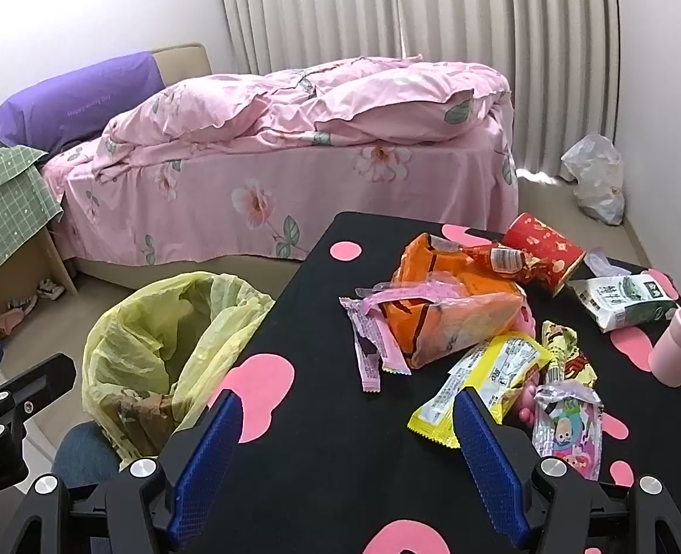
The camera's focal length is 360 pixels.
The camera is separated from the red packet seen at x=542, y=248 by 33.7 cm.
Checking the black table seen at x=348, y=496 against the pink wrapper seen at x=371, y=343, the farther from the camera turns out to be the pink wrapper.
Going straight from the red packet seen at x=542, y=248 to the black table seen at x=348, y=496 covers 29.9 cm.
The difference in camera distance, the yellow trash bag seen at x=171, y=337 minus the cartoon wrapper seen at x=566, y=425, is 24.9 cm.
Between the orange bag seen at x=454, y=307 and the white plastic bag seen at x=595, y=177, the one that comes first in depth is the orange bag.
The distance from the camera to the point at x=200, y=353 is 31.8 cm.
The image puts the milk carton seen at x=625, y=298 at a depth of 31.8 cm.
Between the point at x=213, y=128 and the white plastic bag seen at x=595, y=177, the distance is 171.2 cm.
